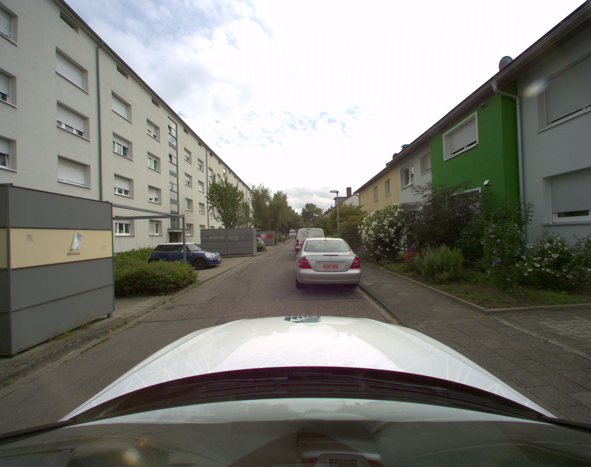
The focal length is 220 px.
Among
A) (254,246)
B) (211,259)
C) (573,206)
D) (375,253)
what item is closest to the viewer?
(573,206)

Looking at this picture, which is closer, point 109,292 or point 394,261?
point 109,292

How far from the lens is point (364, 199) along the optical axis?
73.9 ft

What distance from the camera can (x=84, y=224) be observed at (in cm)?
395

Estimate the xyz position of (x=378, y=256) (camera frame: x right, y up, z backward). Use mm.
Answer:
(3880, -1163, -10831)

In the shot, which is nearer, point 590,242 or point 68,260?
point 68,260

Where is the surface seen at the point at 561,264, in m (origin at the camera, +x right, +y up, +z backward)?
(5.26, -0.64, -4.45)

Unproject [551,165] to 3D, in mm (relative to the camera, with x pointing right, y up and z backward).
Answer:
(6875, 1790, -6044)

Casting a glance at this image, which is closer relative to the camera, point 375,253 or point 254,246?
point 375,253

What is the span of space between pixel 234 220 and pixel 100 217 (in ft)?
64.7

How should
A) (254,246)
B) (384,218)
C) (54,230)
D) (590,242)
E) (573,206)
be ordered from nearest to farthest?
(54,230)
(590,242)
(573,206)
(384,218)
(254,246)

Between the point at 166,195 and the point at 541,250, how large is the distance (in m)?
24.2

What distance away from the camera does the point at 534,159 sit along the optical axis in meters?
6.45

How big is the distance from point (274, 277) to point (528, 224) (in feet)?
26.7

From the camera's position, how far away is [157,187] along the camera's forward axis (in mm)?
19520

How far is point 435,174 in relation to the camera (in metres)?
10.2

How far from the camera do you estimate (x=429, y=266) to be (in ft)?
19.7

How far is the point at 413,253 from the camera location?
7110 mm

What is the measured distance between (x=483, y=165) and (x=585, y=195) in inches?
102

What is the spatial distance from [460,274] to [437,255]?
1003mm

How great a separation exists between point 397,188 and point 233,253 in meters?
13.8

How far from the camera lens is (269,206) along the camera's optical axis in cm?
4880

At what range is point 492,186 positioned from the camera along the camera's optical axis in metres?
7.28
